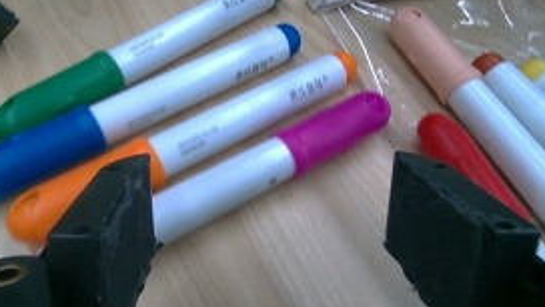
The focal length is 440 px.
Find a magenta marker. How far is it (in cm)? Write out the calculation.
Position in the image: (191, 203)
Edge pixels: (259, 145), (280, 184)
Apparent span = √((280 - 259)² + (184 - 145)²) = 44 px
True span ≈ 1.4 cm
Depth = focal length × true span / apparent span = 440 × 1.4 / 44 = 14.0 cm
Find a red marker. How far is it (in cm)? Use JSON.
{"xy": [449, 147], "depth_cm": 14.8}
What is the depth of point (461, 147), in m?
0.147
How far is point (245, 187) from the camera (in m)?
0.135
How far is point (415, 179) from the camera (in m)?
0.087
